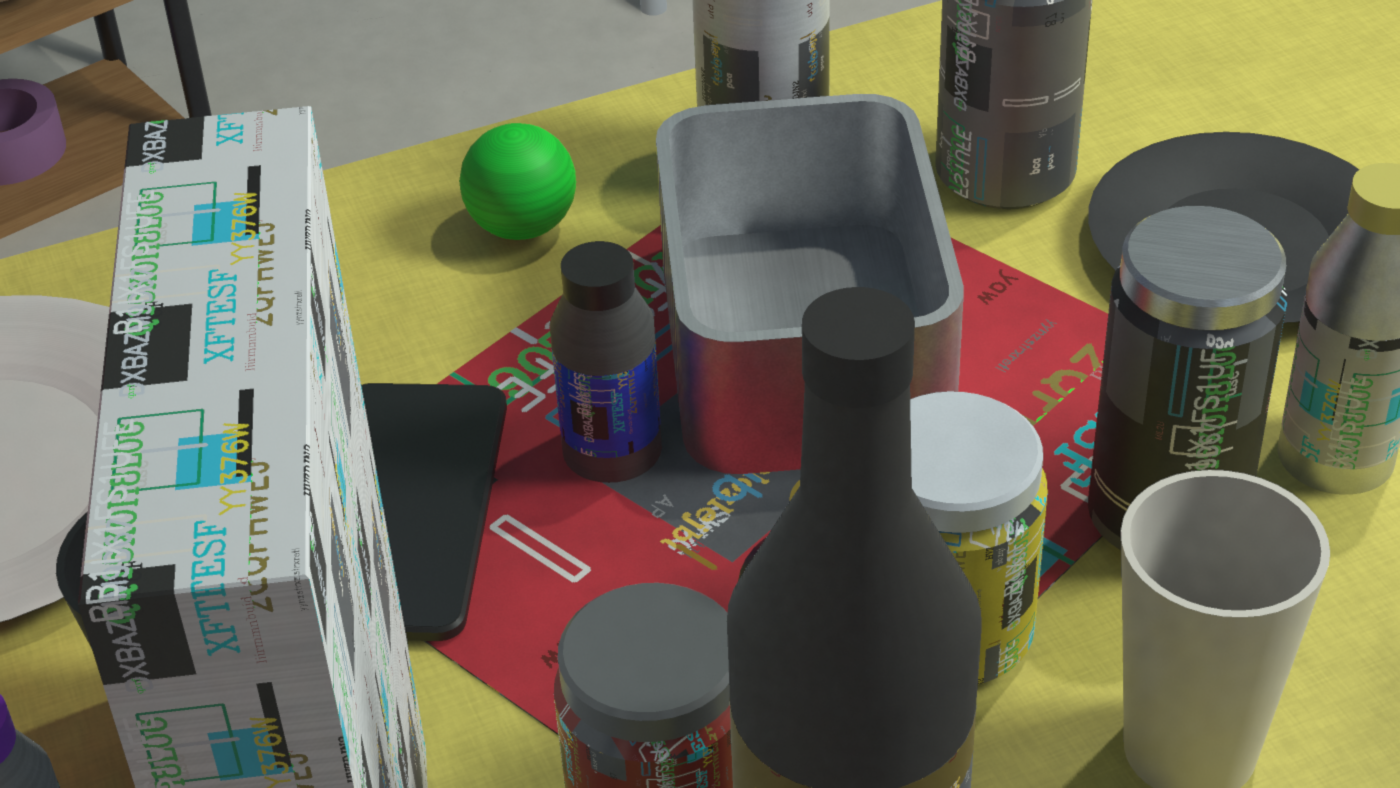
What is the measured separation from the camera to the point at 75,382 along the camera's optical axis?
1.052 m

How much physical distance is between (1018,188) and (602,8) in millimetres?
1362

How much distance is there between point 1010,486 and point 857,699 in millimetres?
205

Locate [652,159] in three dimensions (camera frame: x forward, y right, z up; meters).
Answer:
(1.176, -0.024, 0.120)

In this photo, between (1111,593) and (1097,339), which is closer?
(1111,593)

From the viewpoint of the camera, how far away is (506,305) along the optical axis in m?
1.092

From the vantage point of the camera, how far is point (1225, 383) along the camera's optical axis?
876mm

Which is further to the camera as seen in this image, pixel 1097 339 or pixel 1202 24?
pixel 1202 24

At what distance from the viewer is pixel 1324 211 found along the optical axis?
1114 mm

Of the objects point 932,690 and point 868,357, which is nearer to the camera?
point 868,357

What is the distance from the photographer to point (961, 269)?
1.098 m

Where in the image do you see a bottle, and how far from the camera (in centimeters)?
[605, 366], 95.3 centimeters

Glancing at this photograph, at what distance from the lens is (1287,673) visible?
82.3 centimetres

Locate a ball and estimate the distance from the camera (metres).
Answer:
(517, 181), 1.090 metres

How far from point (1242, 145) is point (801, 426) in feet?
1.020

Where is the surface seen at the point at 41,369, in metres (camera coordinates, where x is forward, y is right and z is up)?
(1.059, -0.304, 0.011)

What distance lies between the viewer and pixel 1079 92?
1.102 meters

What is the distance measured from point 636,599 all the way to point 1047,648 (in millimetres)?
205

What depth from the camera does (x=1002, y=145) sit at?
110.2 centimetres
